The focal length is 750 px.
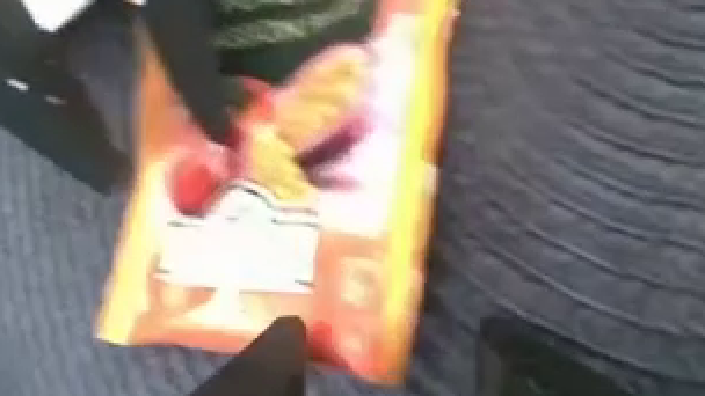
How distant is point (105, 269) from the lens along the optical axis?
148mm

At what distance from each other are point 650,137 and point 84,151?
0.09 m

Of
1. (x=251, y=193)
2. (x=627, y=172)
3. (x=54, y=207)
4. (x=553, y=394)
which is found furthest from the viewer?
(x=54, y=207)

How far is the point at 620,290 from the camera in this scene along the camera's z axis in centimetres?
10.1

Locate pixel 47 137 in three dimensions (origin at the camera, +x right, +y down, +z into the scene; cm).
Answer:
(-5.2, -1.0, 12.8)

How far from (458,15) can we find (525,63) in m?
0.01

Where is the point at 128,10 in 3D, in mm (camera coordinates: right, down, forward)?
(-45, -38, 153)

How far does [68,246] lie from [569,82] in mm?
104

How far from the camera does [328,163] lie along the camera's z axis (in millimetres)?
122

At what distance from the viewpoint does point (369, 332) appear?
0.369 ft

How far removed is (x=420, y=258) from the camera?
11.5 centimetres

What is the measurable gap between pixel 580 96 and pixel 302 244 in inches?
1.88

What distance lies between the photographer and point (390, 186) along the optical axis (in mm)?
115

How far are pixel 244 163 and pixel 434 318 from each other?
0.04 meters

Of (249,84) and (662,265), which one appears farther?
(249,84)

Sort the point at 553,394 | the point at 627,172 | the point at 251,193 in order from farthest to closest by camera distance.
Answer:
the point at 251,193 > the point at 627,172 > the point at 553,394

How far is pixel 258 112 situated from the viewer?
0.13 metres

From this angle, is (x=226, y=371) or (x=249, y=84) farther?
(x=249, y=84)

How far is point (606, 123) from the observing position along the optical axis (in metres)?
0.10

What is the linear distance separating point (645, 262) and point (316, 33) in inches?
2.53

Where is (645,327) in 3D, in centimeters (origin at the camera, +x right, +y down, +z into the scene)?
(3.8, 1.7, 9.8)

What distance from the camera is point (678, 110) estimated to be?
10.0 cm
